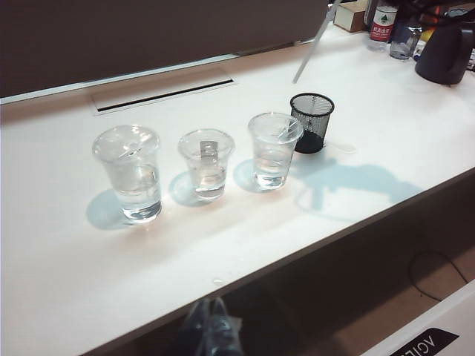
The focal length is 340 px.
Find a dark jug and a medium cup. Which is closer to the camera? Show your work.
Dark jug: pixel (446, 51), depth: about 94.4 cm
Medium cup: pixel (273, 148), depth: about 58.2 cm
Depths: 58.2 < 94.4
Answer: medium cup
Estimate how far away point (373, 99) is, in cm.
92.1
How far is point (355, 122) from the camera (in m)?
0.833
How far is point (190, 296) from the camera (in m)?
0.486
